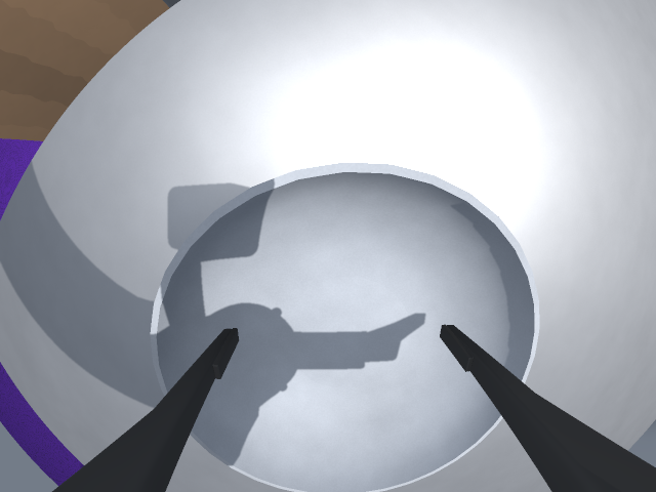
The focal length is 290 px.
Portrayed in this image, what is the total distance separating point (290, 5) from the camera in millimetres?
114

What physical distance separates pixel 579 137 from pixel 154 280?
0.28 meters

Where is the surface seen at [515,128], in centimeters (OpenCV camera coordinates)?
(10.4, -6.5, 12.9)

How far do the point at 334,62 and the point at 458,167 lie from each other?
81mm

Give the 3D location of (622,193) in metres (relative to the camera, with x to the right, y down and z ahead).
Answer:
(0.225, -0.040, 0.137)

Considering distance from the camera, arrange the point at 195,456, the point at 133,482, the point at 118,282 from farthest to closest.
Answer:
1. the point at 195,456
2. the point at 118,282
3. the point at 133,482

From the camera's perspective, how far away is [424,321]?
5.70 inches

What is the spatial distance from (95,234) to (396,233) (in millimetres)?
170

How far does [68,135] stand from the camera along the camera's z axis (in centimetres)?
12.2

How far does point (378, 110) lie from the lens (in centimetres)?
12.7

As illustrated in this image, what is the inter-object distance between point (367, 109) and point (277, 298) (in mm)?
102

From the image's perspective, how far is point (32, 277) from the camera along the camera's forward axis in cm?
14.0

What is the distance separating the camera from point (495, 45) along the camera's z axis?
4.67 inches

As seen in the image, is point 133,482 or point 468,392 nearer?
point 133,482

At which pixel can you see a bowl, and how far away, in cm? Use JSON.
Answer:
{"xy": [345, 325], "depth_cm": 14.5}

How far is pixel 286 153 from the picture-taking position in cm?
13.1

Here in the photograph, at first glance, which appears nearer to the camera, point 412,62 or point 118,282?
point 412,62

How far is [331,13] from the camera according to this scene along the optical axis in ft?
0.38
